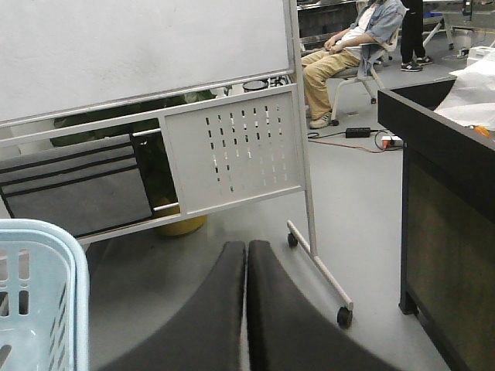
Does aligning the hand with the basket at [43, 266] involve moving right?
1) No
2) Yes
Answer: 1
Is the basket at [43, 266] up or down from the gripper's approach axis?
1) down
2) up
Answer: 1
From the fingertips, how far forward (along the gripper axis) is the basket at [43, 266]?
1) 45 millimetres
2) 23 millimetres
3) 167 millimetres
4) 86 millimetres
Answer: 3
